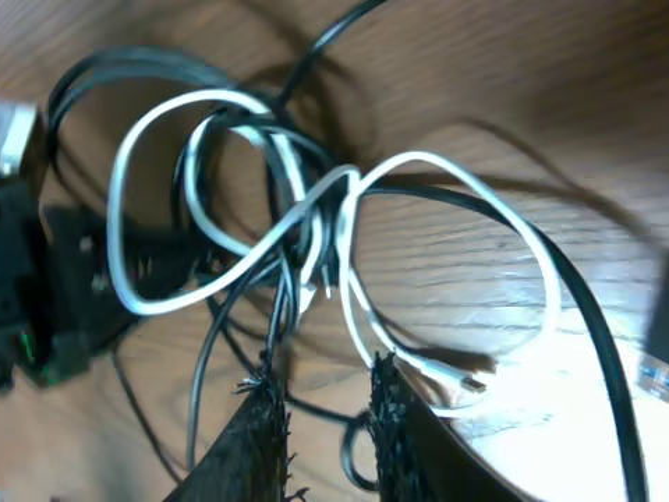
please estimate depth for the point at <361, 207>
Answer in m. 0.188 m
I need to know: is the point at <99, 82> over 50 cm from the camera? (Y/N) N
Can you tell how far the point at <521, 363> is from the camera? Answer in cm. 16.4 cm
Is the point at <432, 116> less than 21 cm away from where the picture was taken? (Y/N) Y
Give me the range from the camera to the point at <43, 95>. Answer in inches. 13.0 in
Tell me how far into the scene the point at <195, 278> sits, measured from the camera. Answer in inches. 9.5 in
